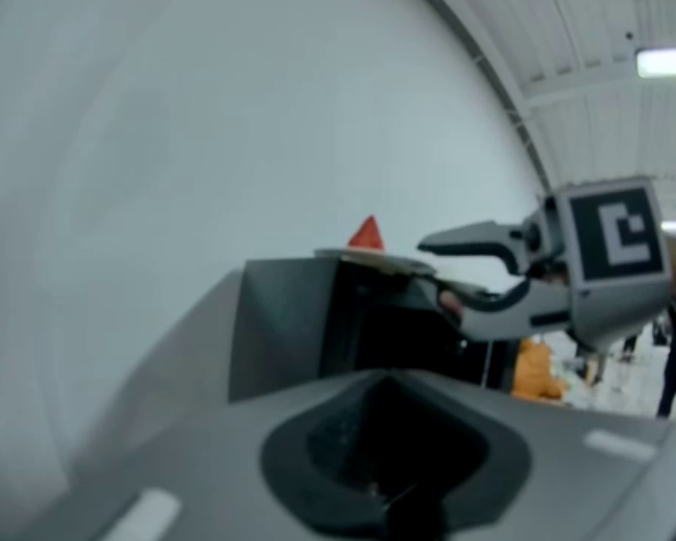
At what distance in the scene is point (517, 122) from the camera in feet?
4.615

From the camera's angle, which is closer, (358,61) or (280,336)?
(280,336)

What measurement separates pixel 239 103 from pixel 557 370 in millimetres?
2648

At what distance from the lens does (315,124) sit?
1.705ft

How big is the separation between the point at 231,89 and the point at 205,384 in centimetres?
61.6

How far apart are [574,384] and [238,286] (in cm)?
256.0

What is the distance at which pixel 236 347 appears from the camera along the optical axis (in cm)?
40.6

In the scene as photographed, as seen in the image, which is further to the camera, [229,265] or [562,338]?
[562,338]

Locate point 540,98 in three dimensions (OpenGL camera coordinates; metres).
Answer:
(1.567, 1.428, -1.057)

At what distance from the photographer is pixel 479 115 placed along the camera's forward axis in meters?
1.026

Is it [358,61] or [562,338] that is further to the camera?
[562,338]

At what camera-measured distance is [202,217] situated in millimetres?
418

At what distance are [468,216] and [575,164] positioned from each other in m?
2.642

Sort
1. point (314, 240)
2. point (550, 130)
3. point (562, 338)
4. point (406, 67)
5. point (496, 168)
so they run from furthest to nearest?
point (562, 338)
point (550, 130)
point (496, 168)
point (406, 67)
point (314, 240)

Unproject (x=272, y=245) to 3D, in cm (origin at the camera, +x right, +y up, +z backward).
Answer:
(-14.4, 5.3, -49.4)

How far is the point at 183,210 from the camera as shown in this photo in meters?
0.397

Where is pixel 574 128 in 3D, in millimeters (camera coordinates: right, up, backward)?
(2344, 1492, -1242)

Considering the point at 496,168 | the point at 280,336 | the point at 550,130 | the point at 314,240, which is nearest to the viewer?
the point at 280,336

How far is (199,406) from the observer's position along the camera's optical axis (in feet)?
1.361

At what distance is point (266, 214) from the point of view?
1.583 ft

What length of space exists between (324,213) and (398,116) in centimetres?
48.6

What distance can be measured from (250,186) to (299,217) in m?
0.128

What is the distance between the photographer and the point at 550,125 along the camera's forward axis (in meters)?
1.389
